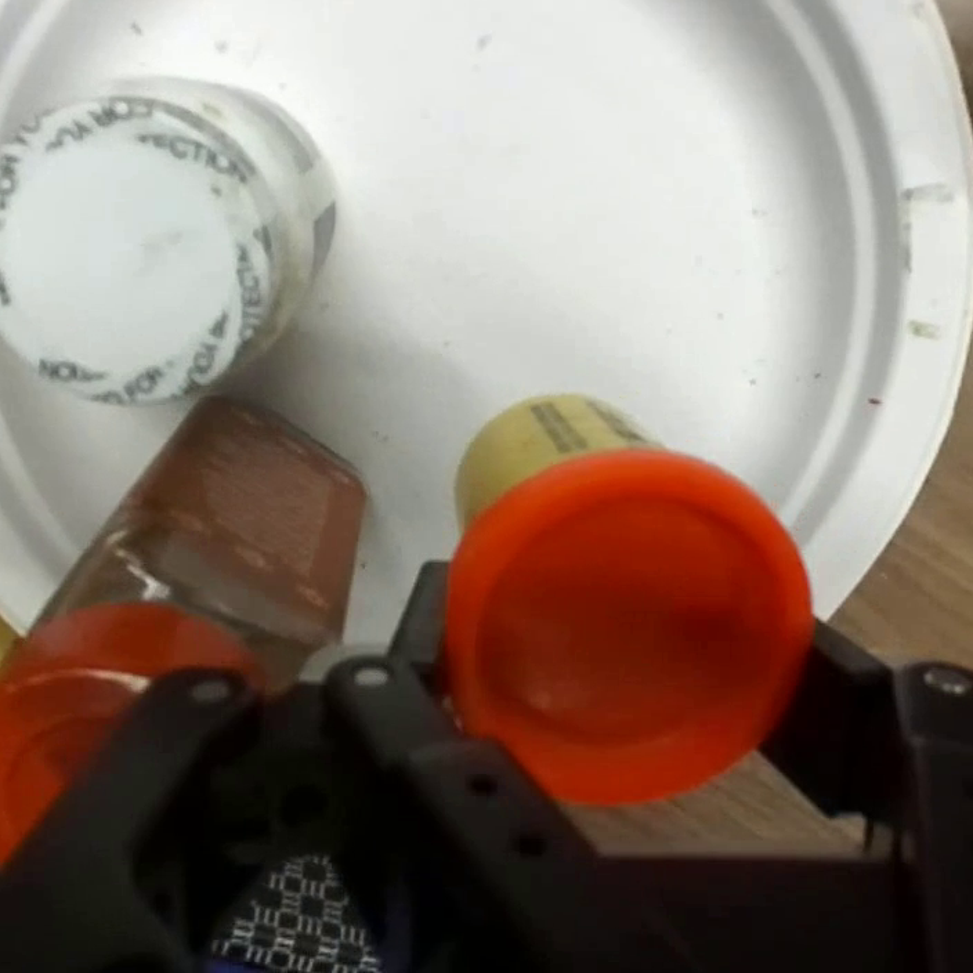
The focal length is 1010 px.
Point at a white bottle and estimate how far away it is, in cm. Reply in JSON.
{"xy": [122, 254], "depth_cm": 13.1}
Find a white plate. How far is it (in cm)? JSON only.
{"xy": [565, 225], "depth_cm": 21.3}
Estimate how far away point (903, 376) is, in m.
0.205
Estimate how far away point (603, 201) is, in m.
0.211
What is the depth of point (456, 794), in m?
0.094
